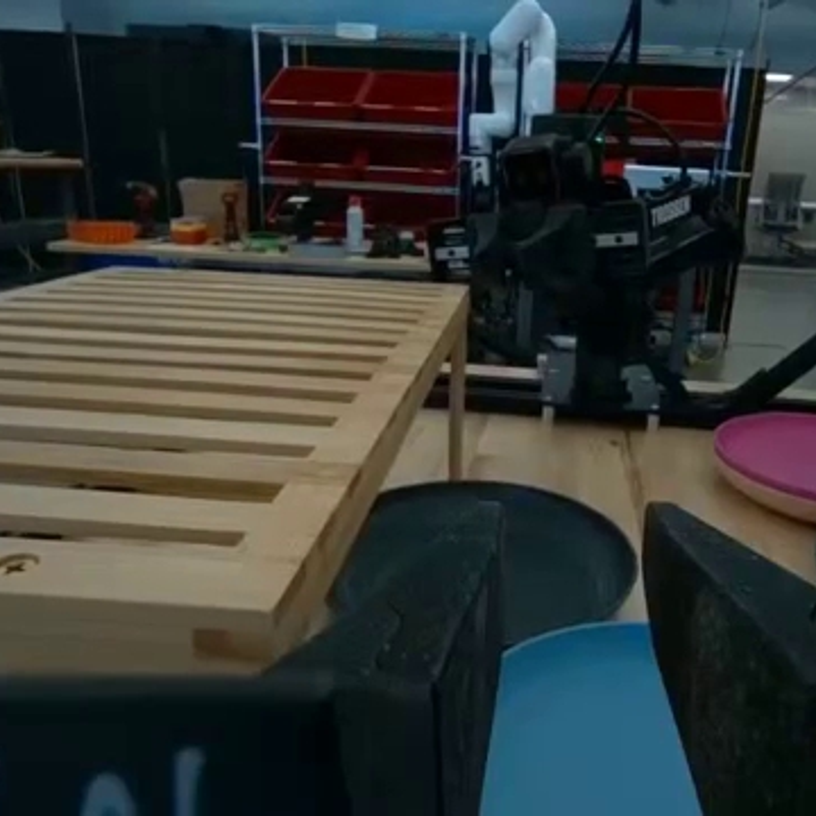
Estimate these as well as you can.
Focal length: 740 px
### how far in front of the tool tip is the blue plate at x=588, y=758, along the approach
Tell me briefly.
Roughly 145 mm ahead of the tips.

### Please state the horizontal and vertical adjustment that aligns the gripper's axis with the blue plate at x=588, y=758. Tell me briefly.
You'd go 18 mm right and 187 mm down.

